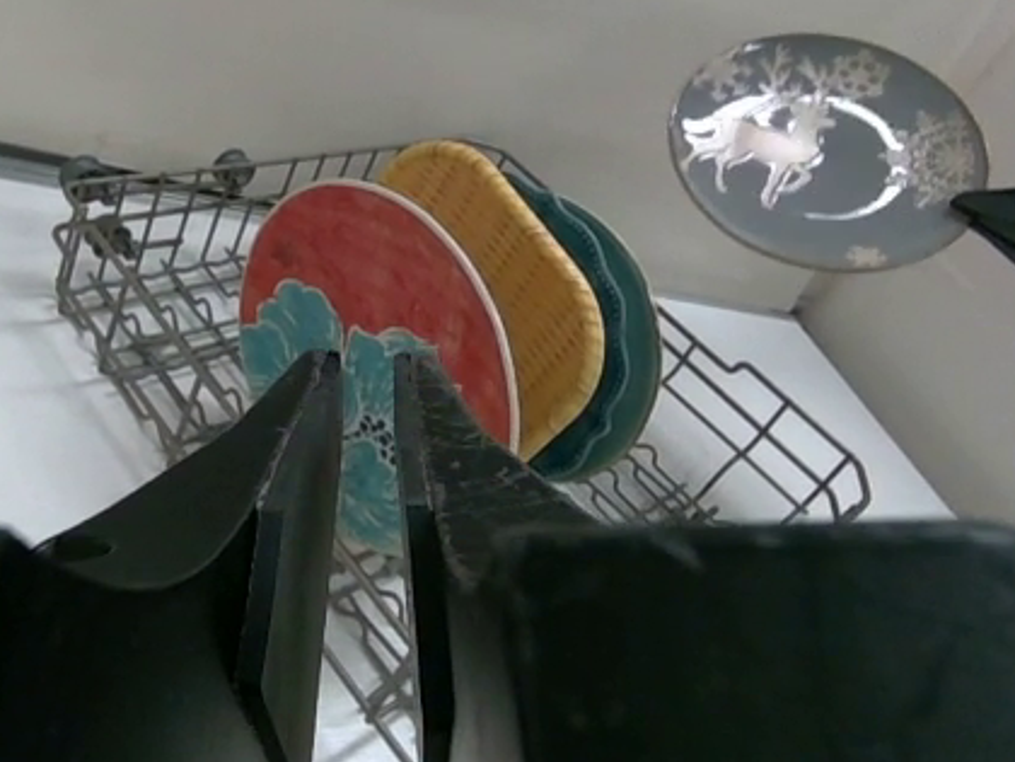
Could the gripper sweep through the whole right half of the photo and hit the part of the dish rack @ x=155, y=243?
No
Someone sees this photo reflected in a mirror. Which half, right or left, should they look at to find the grey plate @ x=825, y=151?
Left
If arms enter from the left and right edges of the photo and the nearer arm always does the grasp, should the right arm take the grey plate @ x=825, y=151?
Yes
